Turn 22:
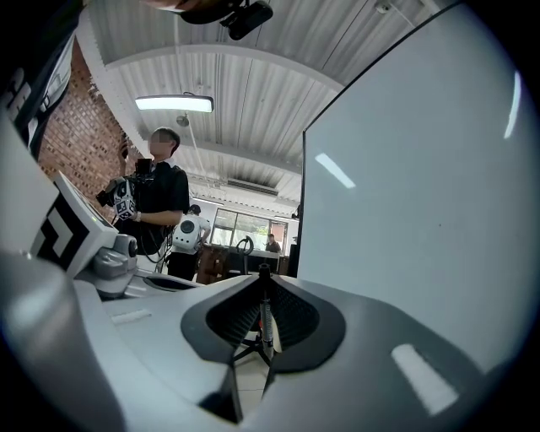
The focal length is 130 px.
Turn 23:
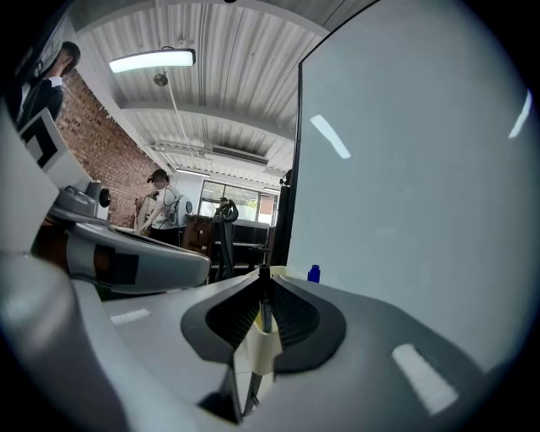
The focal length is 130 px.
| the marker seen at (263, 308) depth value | 0.1 m. |
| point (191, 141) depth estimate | 2.7 m. |
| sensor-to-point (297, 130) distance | 0.3 m. |
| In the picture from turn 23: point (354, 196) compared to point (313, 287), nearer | Point (313, 287). |
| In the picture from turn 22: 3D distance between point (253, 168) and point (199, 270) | 2.4 m. |
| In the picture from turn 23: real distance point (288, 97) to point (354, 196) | 2.2 m. |
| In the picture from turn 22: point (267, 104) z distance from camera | 1.4 m. |
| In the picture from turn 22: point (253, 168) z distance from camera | 2.9 m. |
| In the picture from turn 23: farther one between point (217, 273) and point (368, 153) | Point (217, 273). |
